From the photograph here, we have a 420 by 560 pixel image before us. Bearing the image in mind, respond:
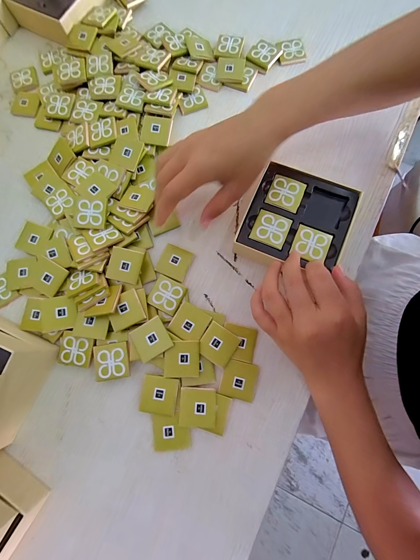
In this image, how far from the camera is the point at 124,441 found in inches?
9.55

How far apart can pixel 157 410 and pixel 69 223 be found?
23.1 centimetres

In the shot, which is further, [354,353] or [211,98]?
[211,98]

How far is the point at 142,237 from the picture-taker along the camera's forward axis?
28.9 cm

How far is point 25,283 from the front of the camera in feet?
0.911

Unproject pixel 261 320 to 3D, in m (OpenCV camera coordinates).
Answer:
(0.049, 0.039, 0.229)

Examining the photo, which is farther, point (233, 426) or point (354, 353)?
point (233, 426)

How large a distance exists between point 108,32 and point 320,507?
133.2cm

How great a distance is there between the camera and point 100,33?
33.9 centimetres

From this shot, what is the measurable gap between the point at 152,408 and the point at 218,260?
0.562ft

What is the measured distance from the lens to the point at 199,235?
288mm

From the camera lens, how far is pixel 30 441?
0.252m

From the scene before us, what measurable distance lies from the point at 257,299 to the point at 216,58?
1.128 ft

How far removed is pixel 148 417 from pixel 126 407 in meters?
0.026

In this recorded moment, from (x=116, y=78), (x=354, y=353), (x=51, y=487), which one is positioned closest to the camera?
(x=354, y=353)

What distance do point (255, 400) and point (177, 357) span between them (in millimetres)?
91

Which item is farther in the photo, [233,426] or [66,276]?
[66,276]

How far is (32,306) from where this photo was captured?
0.268 meters

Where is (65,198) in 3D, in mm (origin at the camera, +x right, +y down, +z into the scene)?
(-174, -98, 291)

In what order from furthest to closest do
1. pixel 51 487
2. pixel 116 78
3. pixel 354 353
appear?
pixel 116 78 > pixel 51 487 > pixel 354 353

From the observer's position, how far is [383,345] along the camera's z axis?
34.3 cm

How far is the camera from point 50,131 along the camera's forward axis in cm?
32.7

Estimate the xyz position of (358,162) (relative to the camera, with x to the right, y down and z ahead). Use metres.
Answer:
(0.186, -0.147, 0.302)
